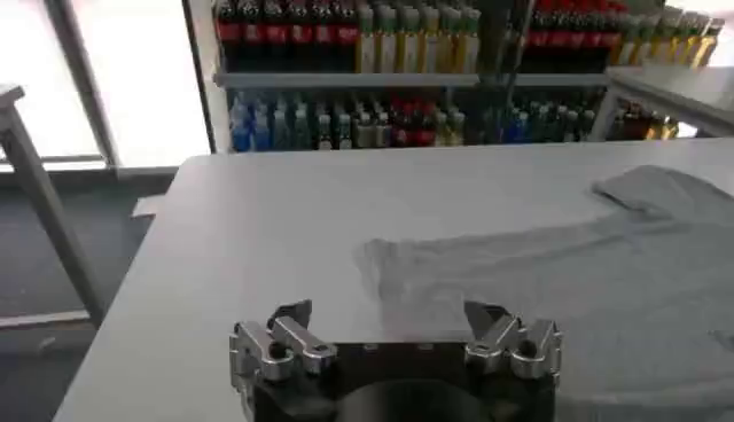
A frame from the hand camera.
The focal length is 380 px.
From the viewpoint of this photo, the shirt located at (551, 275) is 14.7 in away.
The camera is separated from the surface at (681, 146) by 27.0 in.
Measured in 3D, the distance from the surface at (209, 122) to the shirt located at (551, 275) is 42.8 in.
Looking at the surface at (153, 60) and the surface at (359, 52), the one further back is the surface at (153, 60).
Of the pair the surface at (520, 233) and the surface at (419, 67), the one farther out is the surface at (419, 67).
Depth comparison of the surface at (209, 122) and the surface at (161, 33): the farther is the surface at (161, 33).
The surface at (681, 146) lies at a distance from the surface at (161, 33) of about 73.0 in.
